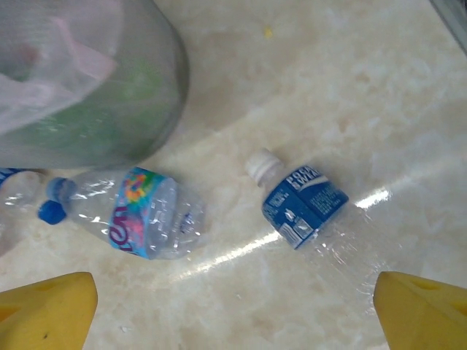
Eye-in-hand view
For someone opposite the camera, to bring the blue POCARI SWEAT label at (x=305, y=200) closer to the colourful blue label at (x=130, y=216), should I say move it to your left or right?
Answer:
right
Swinging the camera left or right would put the blue POCARI SWEAT label at (x=305, y=200) farther from the centre of view. Which is it?
Answer:
left
If the colourful blue label at (x=130, y=216) were dragged vertically to the bottom of the photo, would the bottom-right quarter contain it?
Answer:
no
